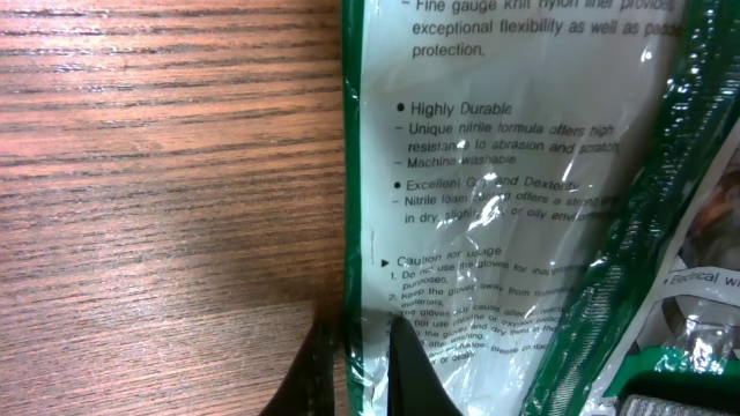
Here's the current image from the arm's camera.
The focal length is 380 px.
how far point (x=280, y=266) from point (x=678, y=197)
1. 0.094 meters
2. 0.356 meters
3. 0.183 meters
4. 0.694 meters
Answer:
1. 0.094 meters
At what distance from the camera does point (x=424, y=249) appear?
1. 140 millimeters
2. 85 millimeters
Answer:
2. 85 millimeters
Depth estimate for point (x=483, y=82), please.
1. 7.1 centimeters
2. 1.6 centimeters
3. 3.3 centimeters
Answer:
1. 7.1 centimeters
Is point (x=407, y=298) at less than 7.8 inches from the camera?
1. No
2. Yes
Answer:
2. Yes
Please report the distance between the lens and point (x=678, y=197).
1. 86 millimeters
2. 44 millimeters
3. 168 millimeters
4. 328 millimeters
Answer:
1. 86 millimeters
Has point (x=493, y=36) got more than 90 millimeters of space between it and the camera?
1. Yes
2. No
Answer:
2. No
